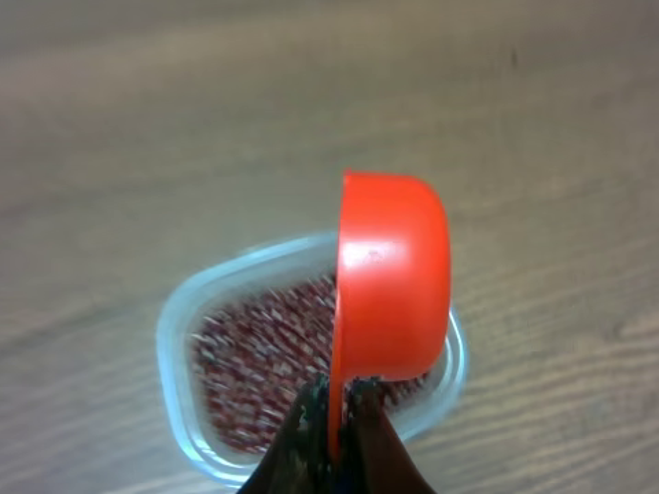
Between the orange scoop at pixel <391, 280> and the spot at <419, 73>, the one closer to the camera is the orange scoop at pixel <391, 280>.
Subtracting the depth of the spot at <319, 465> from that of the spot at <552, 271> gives 27 cm.
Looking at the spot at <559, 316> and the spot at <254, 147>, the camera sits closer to the spot at <559, 316>.
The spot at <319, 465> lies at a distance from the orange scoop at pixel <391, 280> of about 4 cm.
